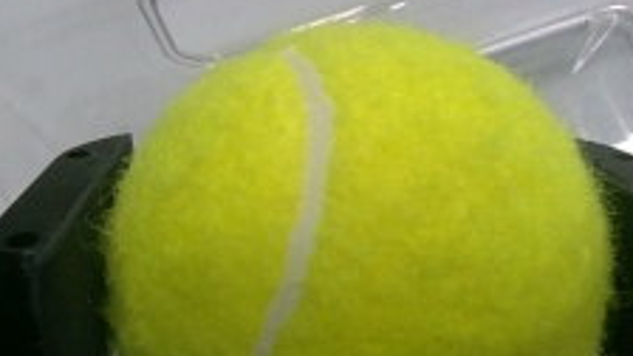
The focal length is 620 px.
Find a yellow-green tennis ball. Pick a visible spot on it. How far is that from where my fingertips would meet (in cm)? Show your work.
Where the fingertips would meet: at (328, 205), depth ≈ 10.8 cm
Yellow-green tennis ball: at (357, 235), depth ≈ 6.8 cm
Ahead = object depth - fingertip depth = 6.8 - 10.8 = -4.0 cm
Right of the fingertips ≈ 0.1 cm
Down from the fingertips ≈ 0.5 cm
Total distance = sqrt(ahead^2 + right^2 + down^2) = sqrt((-4.0)^2 + 0.1^2 + 0.5^2) = 4.0 cm
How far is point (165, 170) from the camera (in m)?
0.079
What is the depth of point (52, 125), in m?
0.161
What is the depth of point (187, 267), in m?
0.075
